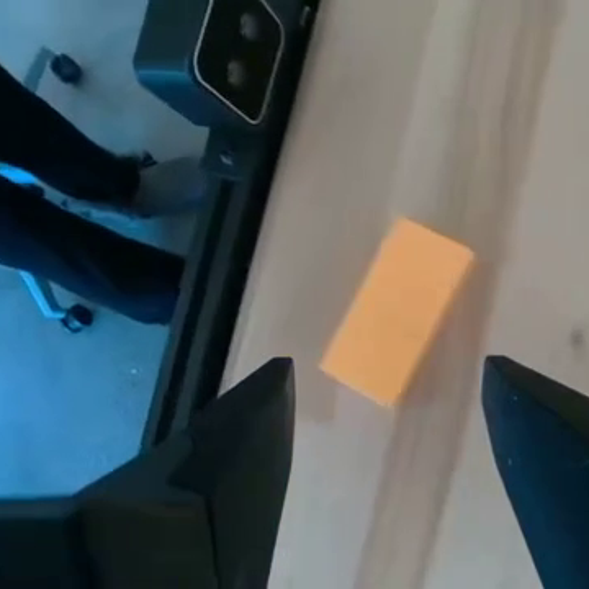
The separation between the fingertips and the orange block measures 8 centimetres.
